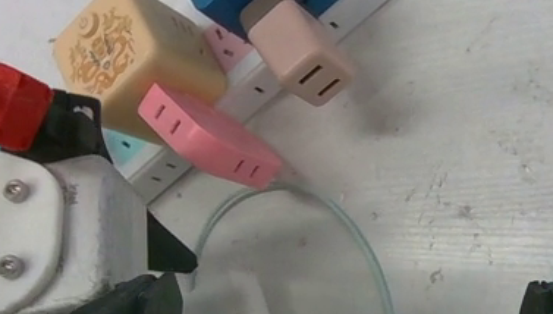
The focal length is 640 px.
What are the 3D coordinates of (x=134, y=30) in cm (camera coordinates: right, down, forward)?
(-6.5, -5.9, 31.8)

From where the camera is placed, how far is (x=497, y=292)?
27.6 cm

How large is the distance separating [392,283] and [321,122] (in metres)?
0.099

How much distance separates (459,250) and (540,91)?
0.274 feet

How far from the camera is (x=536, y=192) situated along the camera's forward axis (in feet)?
0.910

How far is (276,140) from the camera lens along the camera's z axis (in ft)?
1.204

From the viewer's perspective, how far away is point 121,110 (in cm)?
32.6

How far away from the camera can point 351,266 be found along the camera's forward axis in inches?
12.63

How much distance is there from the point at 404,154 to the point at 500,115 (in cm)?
5.2

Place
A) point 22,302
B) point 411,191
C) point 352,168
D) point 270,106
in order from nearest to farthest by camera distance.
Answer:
point 22,302, point 411,191, point 352,168, point 270,106

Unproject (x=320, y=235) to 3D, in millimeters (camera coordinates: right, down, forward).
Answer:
(24, 42, 335)

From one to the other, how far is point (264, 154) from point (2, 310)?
7.33 inches

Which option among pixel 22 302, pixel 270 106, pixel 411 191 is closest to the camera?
pixel 22 302

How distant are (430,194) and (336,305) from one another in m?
0.074

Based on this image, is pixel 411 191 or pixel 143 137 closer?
pixel 411 191

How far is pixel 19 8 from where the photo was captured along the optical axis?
0.539 meters

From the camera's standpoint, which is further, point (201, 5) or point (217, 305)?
point (217, 305)

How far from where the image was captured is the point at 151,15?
328 millimetres

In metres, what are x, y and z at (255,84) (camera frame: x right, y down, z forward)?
(-0.010, -0.039, 0.357)

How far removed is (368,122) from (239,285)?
4.37 inches

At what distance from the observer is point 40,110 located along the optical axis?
16.6 centimetres

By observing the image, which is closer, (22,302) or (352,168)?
(22,302)

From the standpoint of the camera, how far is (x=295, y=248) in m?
0.342
